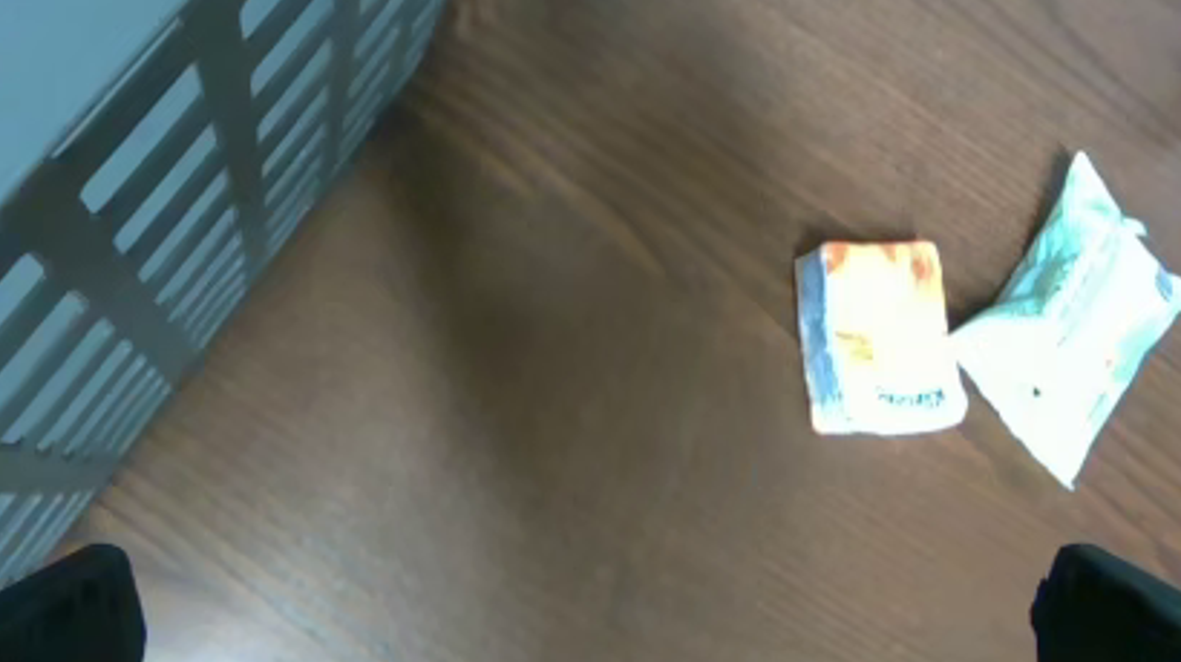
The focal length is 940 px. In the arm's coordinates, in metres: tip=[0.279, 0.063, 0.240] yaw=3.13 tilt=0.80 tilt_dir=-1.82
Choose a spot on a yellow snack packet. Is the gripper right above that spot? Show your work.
Yellow snack packet: at (882, 384)
Going straight down, the gripper lands at: (405, 582)
Error right in the image ≈ 0.175 m
Error up in the image ≈ 0.074 m
Image right, in the arm's axes = (cos(yaw), sin(yaw)) = (cos(3.13), sin(3.13)) = (-1.000, 0.012)
Image up, in the arm's axes = (-sin(yaw), cos(yaw)) = (-0.012, -1.000)
Move = error right × image right + error up × image up = 0.175 × (-1.000, 0.012) + 0.074 × (-0.012, -1.000) = (-0.176, -0.072) m
Target = tip + move = (0.279, 0.063) + (-0.176, -0.072) = (0.103, -0.009) m
Length of the move = √((-0.176)² + (-0.072)²) = 0.190 m
Lined up (within 0.02 m)? 0.190 ≥ 0.02, so no
